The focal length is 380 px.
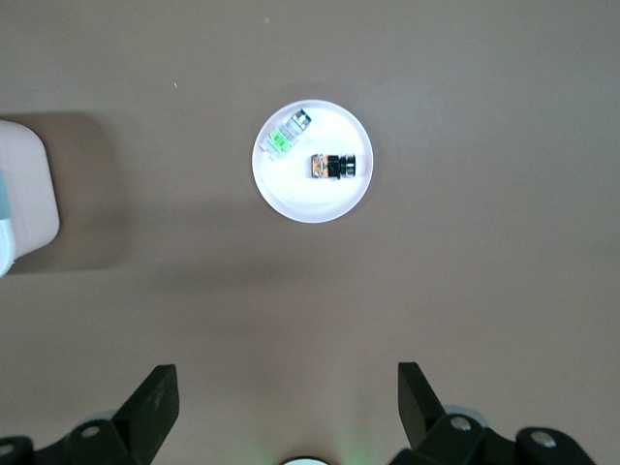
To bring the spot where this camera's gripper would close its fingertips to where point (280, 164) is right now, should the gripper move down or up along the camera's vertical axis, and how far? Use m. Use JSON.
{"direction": "up", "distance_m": 0.169}

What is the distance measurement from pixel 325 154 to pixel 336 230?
121 millimetres

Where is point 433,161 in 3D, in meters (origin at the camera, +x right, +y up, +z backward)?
(0.189, 0.113, -0.582)

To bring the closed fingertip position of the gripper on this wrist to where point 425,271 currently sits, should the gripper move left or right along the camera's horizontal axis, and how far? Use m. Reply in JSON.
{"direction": "right", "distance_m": 0.199}

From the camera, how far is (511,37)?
54.2 centimetres

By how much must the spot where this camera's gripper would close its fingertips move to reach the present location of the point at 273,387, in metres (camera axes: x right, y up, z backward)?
(-0.058, -0.215, -0.506)

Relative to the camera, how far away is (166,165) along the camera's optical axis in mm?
591

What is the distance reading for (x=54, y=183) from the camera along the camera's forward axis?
23.60 inches

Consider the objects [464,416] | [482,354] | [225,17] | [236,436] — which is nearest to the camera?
[464,416]

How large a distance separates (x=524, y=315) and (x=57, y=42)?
0.858 metres

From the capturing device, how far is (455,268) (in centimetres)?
61.8

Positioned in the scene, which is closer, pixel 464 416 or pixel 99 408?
pixel 464 416

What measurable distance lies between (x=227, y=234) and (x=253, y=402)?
1.027 ft

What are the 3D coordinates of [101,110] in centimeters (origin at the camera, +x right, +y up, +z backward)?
(-32.6, 19.1, -57.5)

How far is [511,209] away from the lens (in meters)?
0.595

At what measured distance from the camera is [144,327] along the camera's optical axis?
2.134 feet

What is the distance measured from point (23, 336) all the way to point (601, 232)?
0.998m

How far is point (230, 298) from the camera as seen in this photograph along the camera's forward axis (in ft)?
2.086

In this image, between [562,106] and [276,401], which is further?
[276,401]

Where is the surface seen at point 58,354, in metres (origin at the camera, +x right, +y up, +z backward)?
(-0.454, -0.215, -0.665)

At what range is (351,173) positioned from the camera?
22.55 inches

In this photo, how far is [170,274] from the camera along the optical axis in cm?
62.9

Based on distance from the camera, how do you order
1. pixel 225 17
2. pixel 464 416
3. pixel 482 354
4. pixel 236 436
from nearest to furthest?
pixel 464 416 → pixel 225 17 → pixel 482 354 → pixel 236 436

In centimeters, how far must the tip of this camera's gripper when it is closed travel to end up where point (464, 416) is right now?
7.9

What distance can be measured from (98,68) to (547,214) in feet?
2.413

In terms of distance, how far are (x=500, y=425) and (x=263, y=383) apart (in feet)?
1.439

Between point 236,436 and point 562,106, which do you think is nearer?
point 562,106
